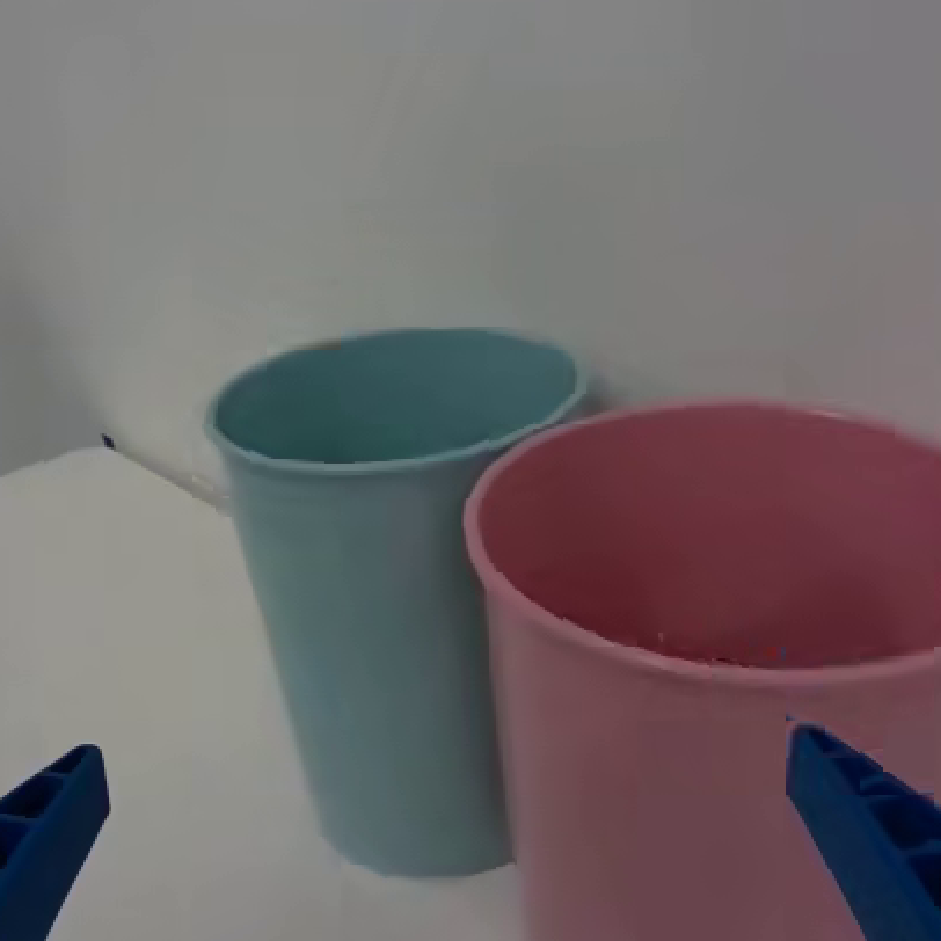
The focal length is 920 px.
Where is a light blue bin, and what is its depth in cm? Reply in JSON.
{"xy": [348, 494], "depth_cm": 32.7}
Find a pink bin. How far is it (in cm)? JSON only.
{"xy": [654, 629], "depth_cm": 37.7}
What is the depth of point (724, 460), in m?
0.34
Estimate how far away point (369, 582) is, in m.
0.35
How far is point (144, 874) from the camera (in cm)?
44.7
